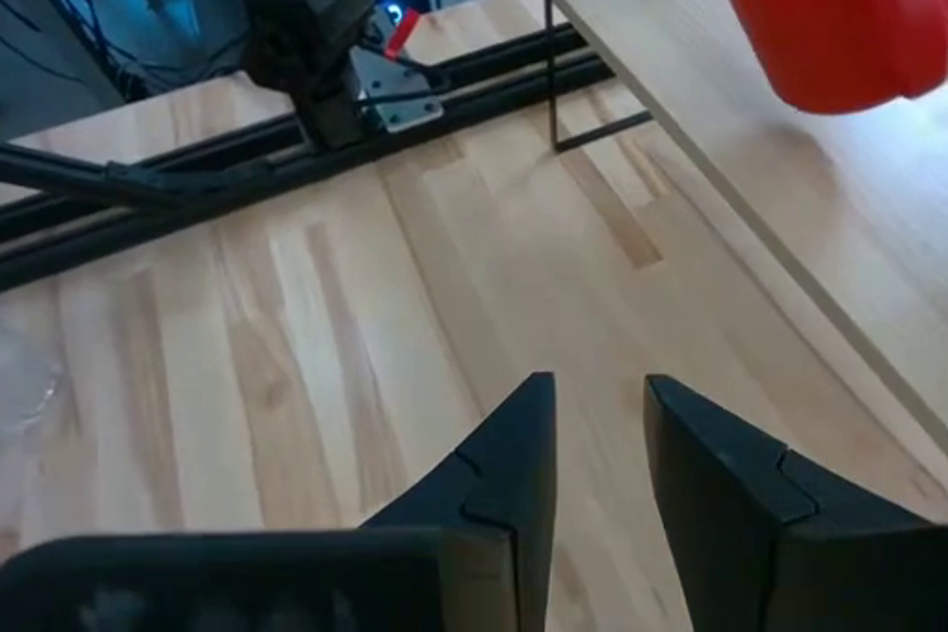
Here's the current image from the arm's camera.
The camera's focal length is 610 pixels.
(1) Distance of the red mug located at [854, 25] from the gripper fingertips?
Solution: Around 20.7 cm to the red mug located at [854, 25].
